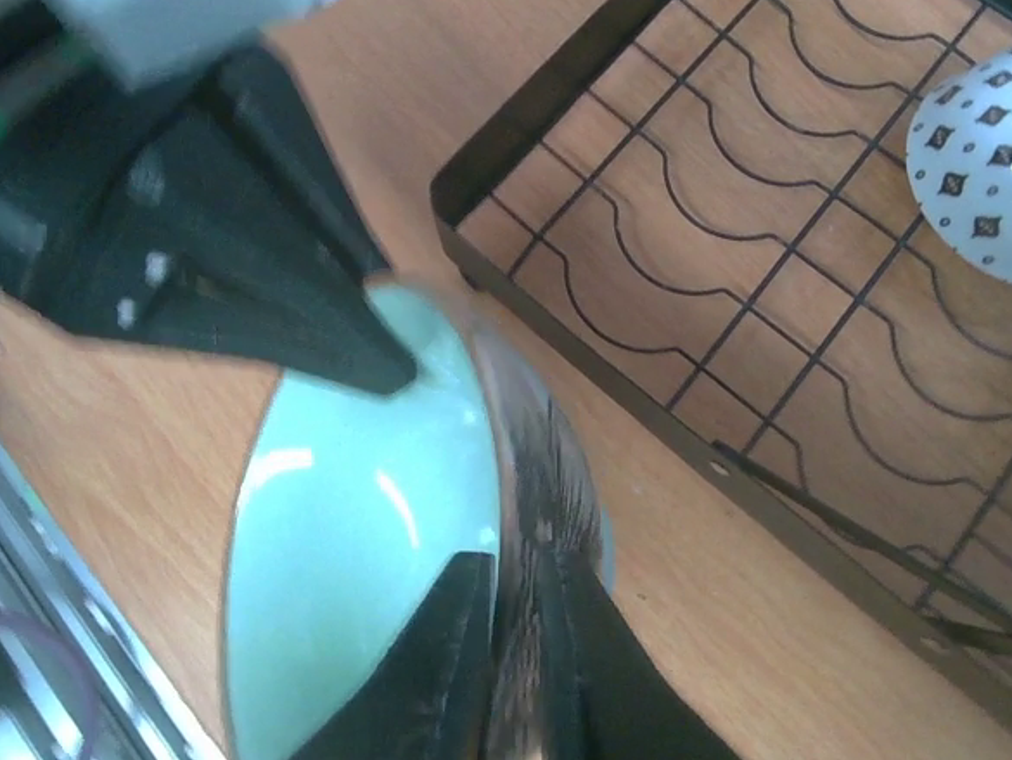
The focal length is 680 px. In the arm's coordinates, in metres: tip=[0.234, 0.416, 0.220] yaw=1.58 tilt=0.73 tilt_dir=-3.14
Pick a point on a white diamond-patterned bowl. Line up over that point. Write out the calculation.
White diamond-patterned bowl: pixel (990, 135)
Spot straight below the gripper: (518, 587)
Gap right in the image: about 0.195 m
Gap up in the image: about 0.167 m
Image right, in the arm's axes = (cos(yaw), sin(yaw)) = (cos(1.58), sin(1.58)) = (-0.009, 1.000)
Image up, in the arm's axes = (-sin(yaw), cos(yaw)) = (-1.000, -0.009)
Move = gap right * image right + gap up * image up = 0.195 * (-0.009, 1.000) + 0.167 * (-1.000, -0.009) = (-0.169, 0.193) m
Target = tip + move = (0.234, 0.416) + (-0.169, 0.193) = (0.065, 0.609) m
Length of the move = sqrt((-0.169)^2 + 0.193^2) = 0.257 m
Lined up already (within 0.02 m)? 0.257 >= 0.02, so no
